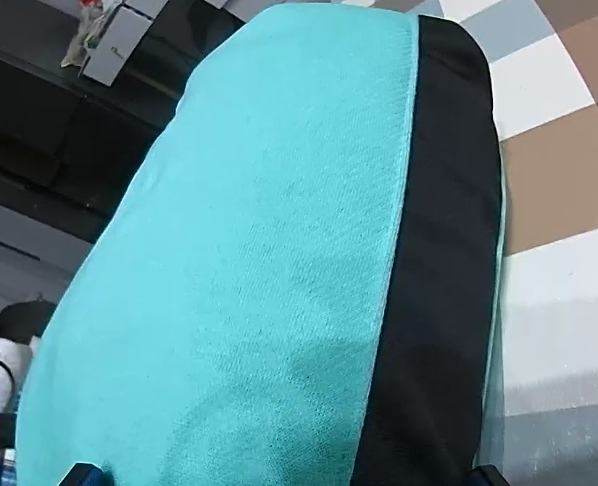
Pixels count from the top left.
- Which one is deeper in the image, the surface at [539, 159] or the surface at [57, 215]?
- Comparing the surface at [57, 215] with the surface at [539, 159], the object at greater depth is the surface at [57, 215].
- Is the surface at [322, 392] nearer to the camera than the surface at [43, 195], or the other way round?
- Comparing how far the surface at [43, 195] and the surface at [322, 392] are from the camera, the nearer is the surface at [322, 392].
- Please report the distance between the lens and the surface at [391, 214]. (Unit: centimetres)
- Along the camera's viewing axis, the surface at [391, 214] is 11.8 centimetres out.
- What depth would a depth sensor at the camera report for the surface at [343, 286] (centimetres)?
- The camera sees the surface at [343, 286] at a depth of 10.9 centimetres.
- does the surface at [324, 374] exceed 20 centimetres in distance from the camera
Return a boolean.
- False
